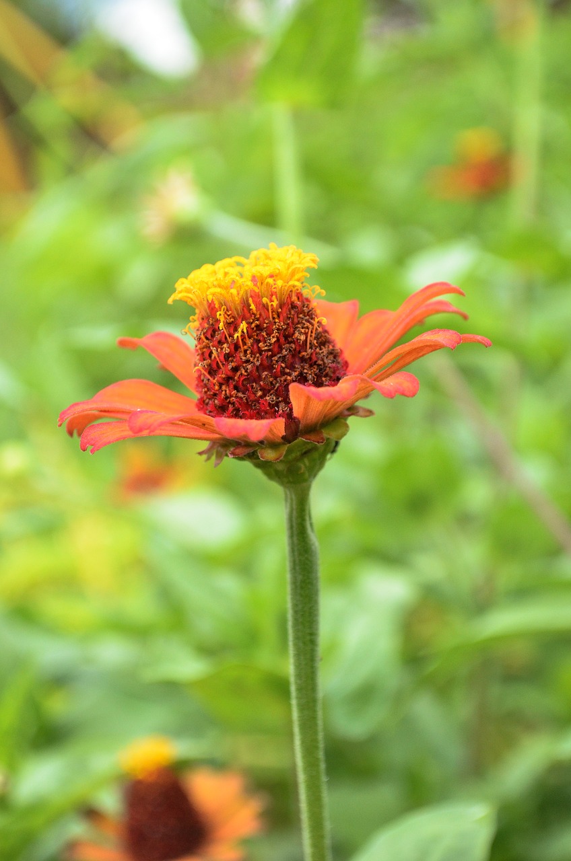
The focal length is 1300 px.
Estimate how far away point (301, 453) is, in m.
0.168
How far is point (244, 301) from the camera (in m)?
0.181
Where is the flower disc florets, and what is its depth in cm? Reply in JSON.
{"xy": [257, 333], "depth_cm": 18.1}
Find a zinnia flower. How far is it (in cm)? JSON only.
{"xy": [266, 360], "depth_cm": 18.0}
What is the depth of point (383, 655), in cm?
24.8
